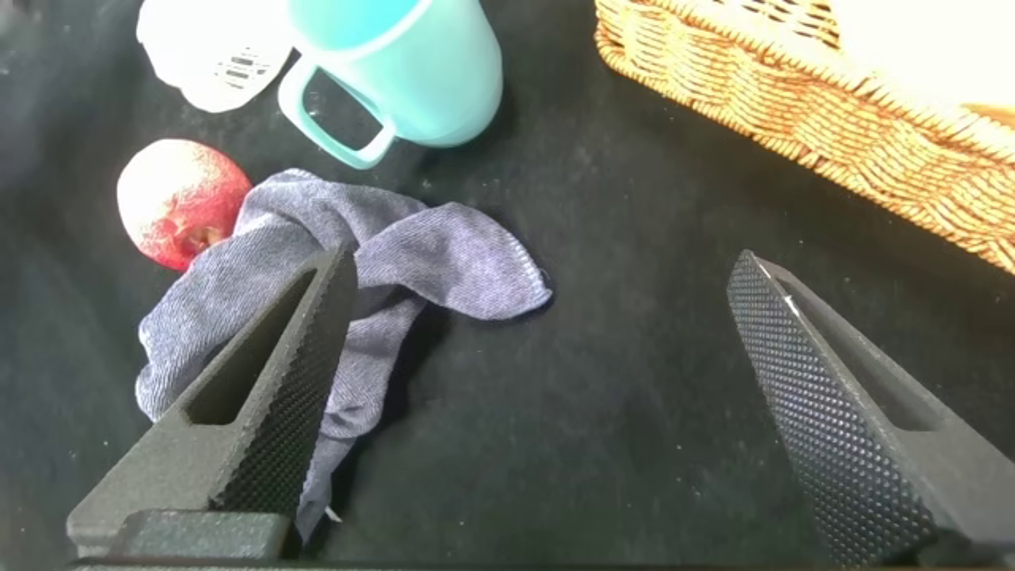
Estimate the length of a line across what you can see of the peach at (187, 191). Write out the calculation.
True span: about 6.6 cm
Endpoints: (130, 236), (229, 159)
Span in pixels = sqrt((229 - 130)^2 + (236 - 159)^2) = 125 px
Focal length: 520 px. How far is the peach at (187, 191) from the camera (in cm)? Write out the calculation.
Distance = focal length * true span / span in pixels = 520 * 6.6 / 125 = 27.5 cm
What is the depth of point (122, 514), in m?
0.064
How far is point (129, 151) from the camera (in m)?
0.368
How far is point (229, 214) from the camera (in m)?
0.285
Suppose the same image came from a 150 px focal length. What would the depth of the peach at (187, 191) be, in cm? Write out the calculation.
Distance = focal length * true span / span in pixels = 150 * 6.6 / 125 = 7.9 cm
